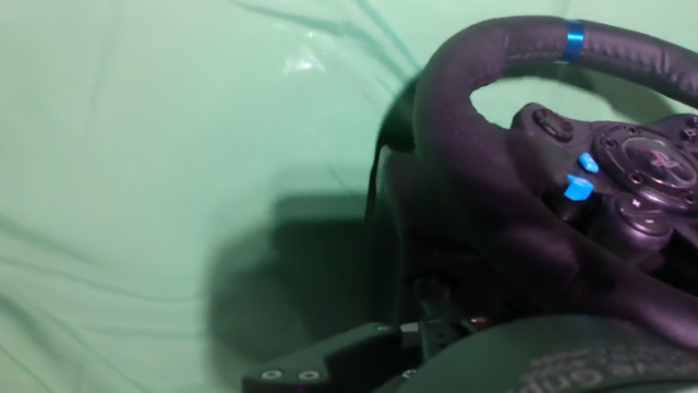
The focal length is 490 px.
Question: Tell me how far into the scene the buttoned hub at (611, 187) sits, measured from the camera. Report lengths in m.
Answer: approx. 0.254 metres

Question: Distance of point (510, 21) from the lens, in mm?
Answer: approx. 324 millimetres

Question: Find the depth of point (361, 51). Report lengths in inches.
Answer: approx. 15.6 inches

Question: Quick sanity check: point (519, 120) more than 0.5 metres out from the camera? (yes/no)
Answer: no

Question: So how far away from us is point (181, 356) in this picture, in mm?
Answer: approx. 422 millimetres

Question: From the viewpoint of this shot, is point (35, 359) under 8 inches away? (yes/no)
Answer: no

